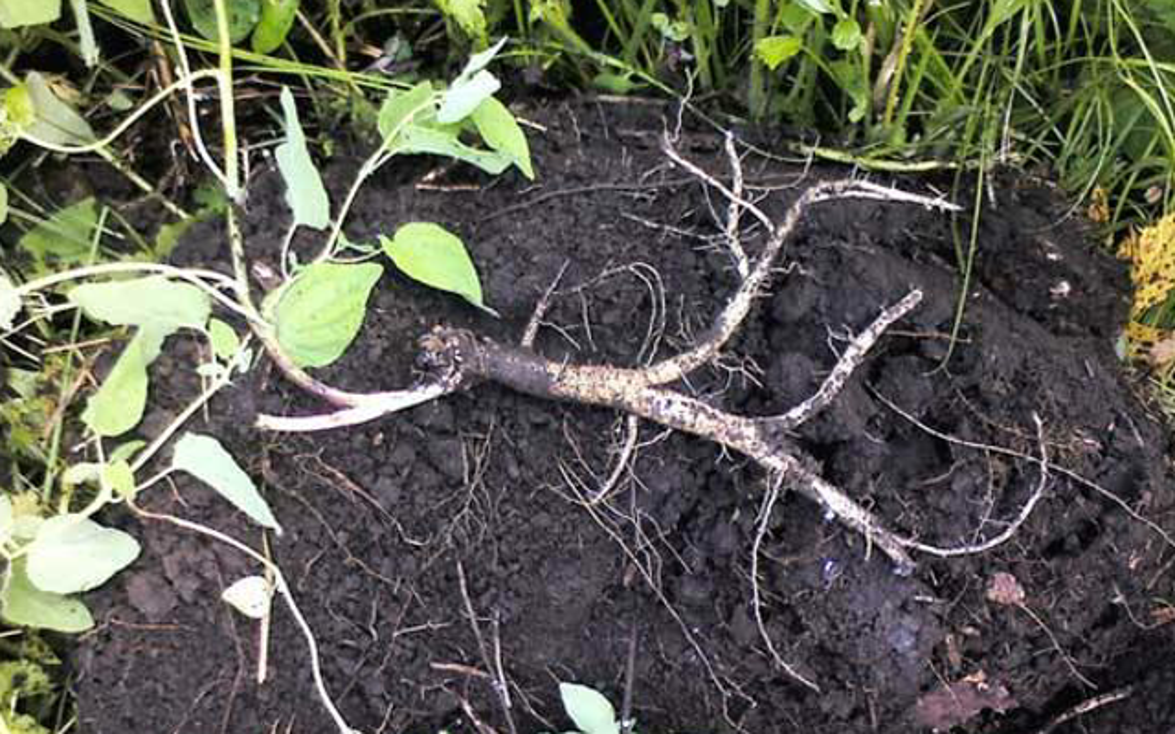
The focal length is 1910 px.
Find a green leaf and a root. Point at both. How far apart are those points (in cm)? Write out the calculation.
Green leaf: at (300, 171), depth ~ 59.9 cm
Root: at (649, 378), depth ~ 63.5 cm
Offset across the image ~ 12.9 cm
Depth offset = 63.5 - 59.9 = 3.6 cm
Distance = sqrt(offset across the image**2 + depth offset**2) = sqrt(12.9**2 + 3.6**2) = 13.4 cm
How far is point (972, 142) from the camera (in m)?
0.687
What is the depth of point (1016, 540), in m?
0.647
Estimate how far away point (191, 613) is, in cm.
62.9
